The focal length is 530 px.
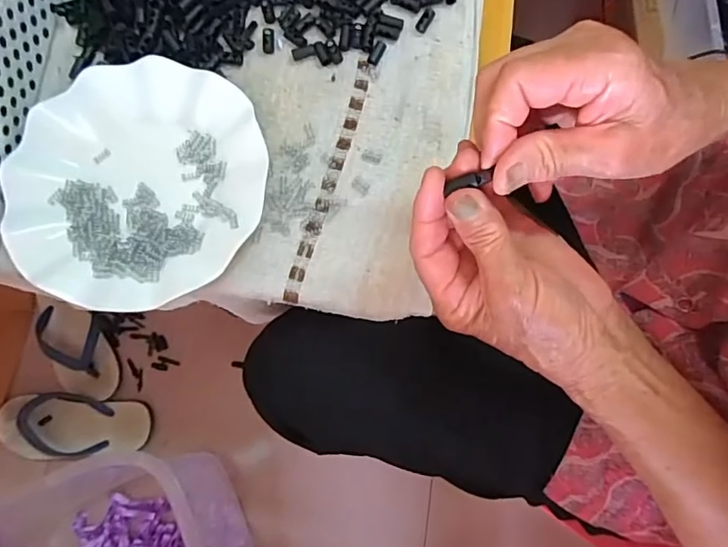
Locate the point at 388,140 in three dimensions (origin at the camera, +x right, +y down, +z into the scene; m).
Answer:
(0.020, -0.102, 0.395)

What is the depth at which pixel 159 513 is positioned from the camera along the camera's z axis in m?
0.810

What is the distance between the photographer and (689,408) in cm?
27.6

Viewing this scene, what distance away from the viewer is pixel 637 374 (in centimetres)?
27.3

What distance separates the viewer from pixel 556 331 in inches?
10.14

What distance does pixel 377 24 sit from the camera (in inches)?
15.99

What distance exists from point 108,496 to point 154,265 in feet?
1.957

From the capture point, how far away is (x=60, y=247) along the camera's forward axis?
0.385 metres

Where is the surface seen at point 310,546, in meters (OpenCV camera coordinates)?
(-0.078, 0.407, 0.815)

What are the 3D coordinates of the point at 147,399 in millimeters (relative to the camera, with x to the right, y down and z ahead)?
(-338, 195, 860)

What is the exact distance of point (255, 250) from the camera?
0.389 meters

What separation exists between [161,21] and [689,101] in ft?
1.207

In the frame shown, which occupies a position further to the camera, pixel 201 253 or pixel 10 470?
pixel 10 470

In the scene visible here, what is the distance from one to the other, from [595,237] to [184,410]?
2.260ft

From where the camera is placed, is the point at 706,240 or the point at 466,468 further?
the point at 466,468

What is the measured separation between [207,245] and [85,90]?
0.155 meters

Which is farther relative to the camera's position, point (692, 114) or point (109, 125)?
point (109, 125)

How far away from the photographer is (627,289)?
375mm

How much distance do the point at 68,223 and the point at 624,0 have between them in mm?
840

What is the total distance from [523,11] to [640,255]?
2.660 feet

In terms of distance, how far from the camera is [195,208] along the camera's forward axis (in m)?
0.391

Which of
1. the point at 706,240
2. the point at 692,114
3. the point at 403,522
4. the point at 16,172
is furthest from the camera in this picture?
the point at 403,522

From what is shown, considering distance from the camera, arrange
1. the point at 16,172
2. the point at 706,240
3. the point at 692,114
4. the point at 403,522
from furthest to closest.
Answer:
1. the point at 403,522
2. the point at 16,172
3. the point at 706,240
4. the point at 692,114
